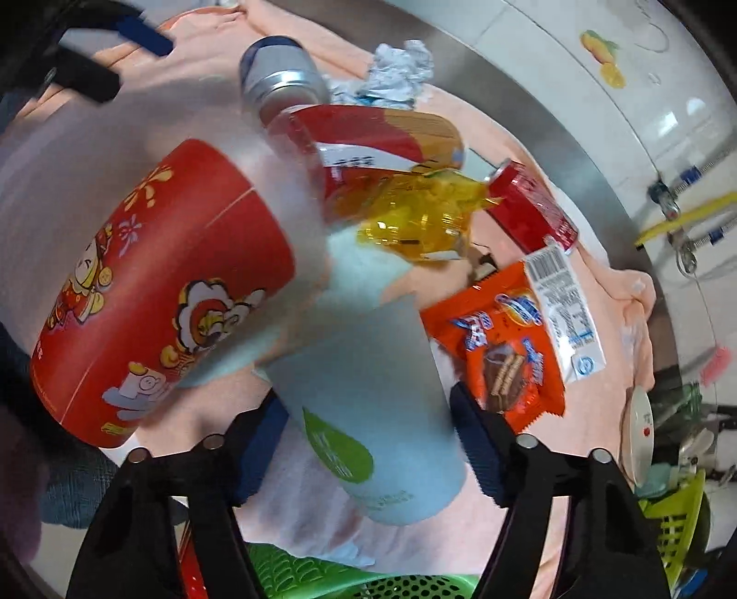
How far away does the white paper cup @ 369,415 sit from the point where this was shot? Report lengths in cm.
The white paper cup @ 369,415 sits about 8.5 centimeters away.
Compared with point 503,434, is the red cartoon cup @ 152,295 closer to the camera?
yes
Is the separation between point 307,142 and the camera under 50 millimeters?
no
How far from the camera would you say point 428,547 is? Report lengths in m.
It's 0.118 meters away.
